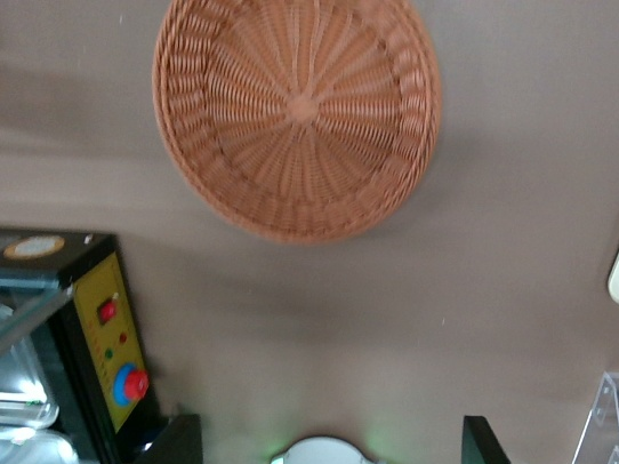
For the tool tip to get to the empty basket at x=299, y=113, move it 6.3 centimetres left, 18.1 centimetres up and 37.0 centimetres forward.
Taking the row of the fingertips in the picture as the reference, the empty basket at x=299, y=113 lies above it.
